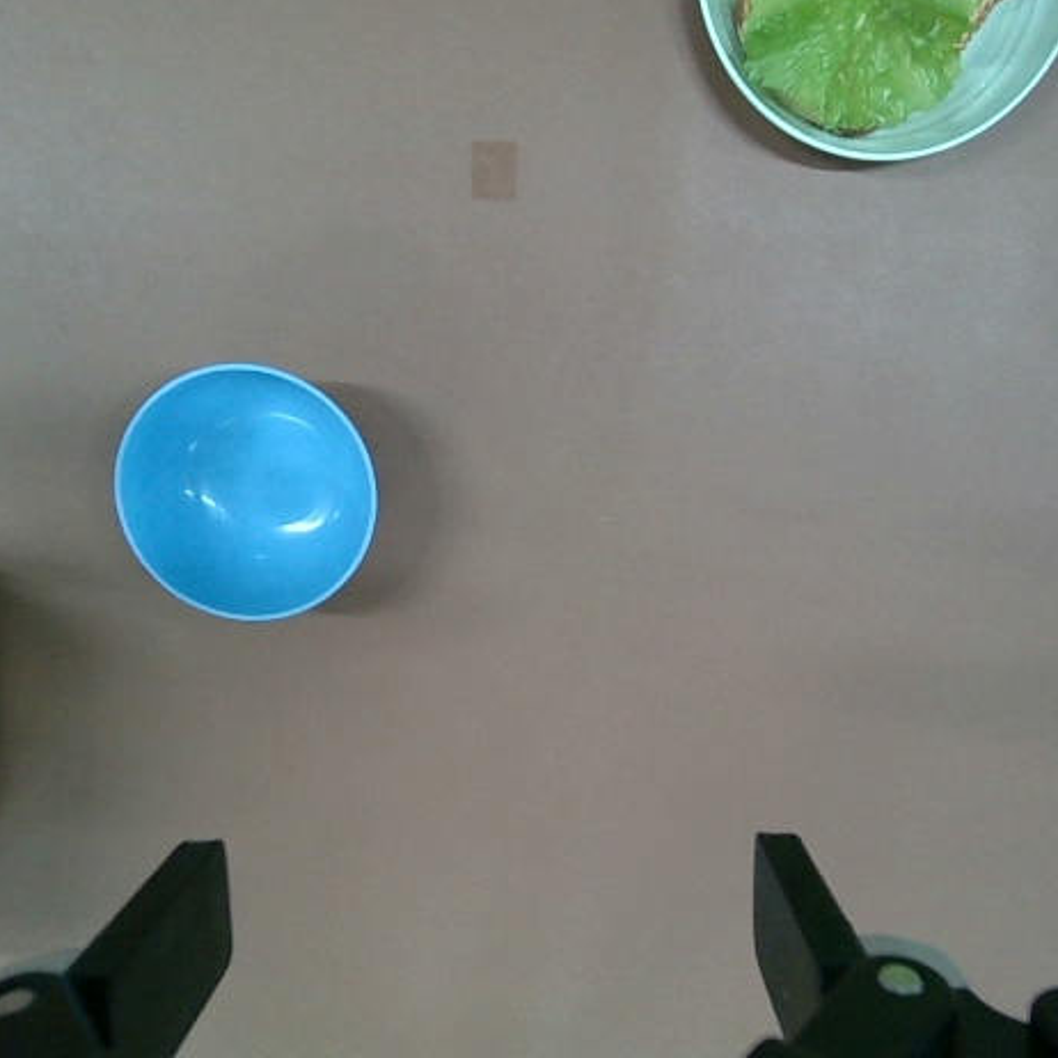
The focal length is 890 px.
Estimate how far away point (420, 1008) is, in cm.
58.6
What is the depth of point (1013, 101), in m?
0.448
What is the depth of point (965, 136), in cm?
45.0
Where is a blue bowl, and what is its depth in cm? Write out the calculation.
Position in the image: (248, 484)
Endpoints: (115, 492), (376, 492)
Size in the image = 376 - 115 = 261 px
Physical size ≈ 13.4 cm
Depth = focal length * physical size / size in the image = 890 * 13.4 / 261 = 45.7 cm
